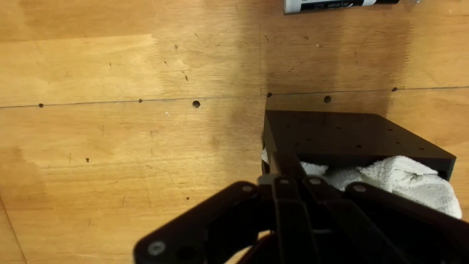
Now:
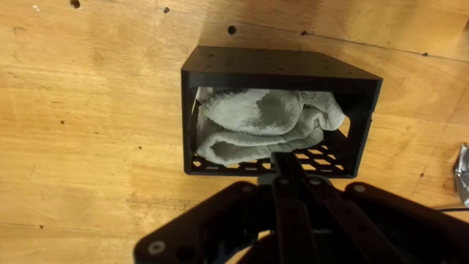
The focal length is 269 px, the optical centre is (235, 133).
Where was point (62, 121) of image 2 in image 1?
[187, 198]
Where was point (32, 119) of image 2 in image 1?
[164, 199]
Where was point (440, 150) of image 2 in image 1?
out of view
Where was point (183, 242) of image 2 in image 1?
on the gripper
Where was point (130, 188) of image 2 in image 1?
hidden
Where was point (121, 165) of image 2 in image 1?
hidden
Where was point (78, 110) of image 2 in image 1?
[200, 187]
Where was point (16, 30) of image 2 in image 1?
[152, 132]
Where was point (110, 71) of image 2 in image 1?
[225, 151]
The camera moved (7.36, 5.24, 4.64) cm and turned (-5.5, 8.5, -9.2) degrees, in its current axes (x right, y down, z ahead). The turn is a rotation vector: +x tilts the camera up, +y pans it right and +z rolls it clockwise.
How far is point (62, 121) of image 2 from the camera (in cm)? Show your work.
Match in image 1: (187, 198)
Lens distortion: small
With the camera's turn undone = (187, 198) rotated by (5.5, -8.5, 9.2) degrees = (138, 161)
Parallax in x = 138 - 62 = 76 px
Pixels from centre = 138 - 235 = -97 px
Depth = (focal length * move right - pixels from centre * move ahead) / parallax = (269 * 7.36 - (-97) * 4.64) / 76 = (1979.84 - (-450.08)) / 76 = 2429.92 / 76 = 32.0 cm
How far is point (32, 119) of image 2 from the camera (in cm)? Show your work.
Match in image 1: (164, 199)
Lens distortion: small
With the camera's turn undone = (164, 199) rotated by (5.5, -8.5, 9.2) degrees = (113, 159)
Parallax in x = 113 - 32 = 81 px
Pixels from centre = 113 - 235 = -122 px
Depth = (focal length * move right - pixels from centre * move ahead) / parallax = (269 * 7.36 - (-122) * 4.64) / 81 = (1979.84 - (-566.08)) / 81 = 2545.92 / 81 = 31.4 cm
